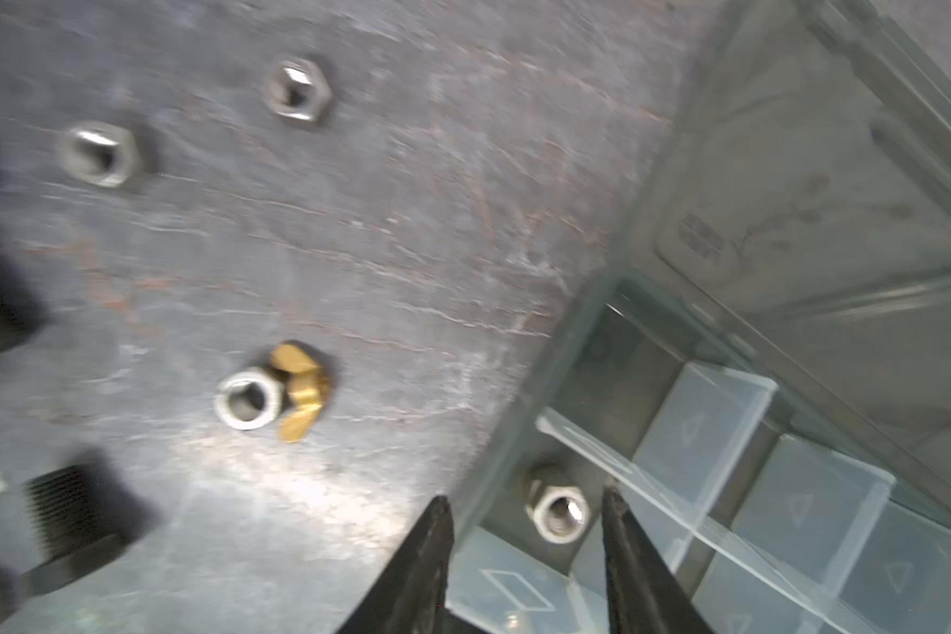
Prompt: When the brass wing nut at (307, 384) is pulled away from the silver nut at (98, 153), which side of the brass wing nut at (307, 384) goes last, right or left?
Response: left

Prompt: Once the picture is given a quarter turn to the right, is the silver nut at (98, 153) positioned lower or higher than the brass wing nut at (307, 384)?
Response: higher

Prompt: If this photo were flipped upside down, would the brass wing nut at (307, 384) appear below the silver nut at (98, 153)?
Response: no

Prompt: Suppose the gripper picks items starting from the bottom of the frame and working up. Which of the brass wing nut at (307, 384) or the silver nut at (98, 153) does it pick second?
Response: the silver nut

